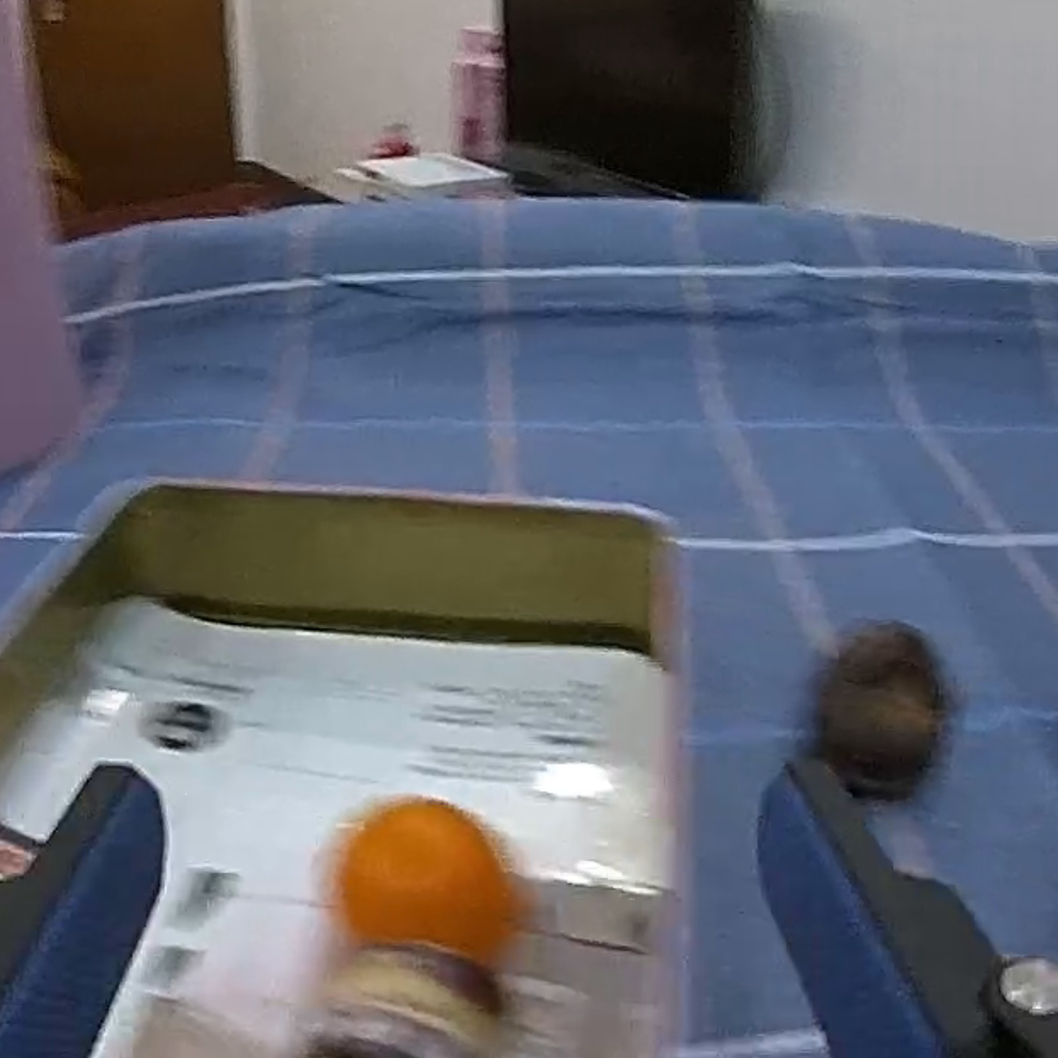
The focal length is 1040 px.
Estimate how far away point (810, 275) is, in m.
0.452
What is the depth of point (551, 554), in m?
0.268
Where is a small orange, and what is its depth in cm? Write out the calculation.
Location: (423, 873)
Edge pixels: (336, 859), (521, 894)
Span in pixels = √((521 − 336)² + (894 − 859)²) = 188 px
Physical span ≈ 3.5 cm
Distance from the camera = focal length × physical span / span in pixels = 1040 × 3.5 / 188 = 19.4 cm
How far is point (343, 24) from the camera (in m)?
3.201
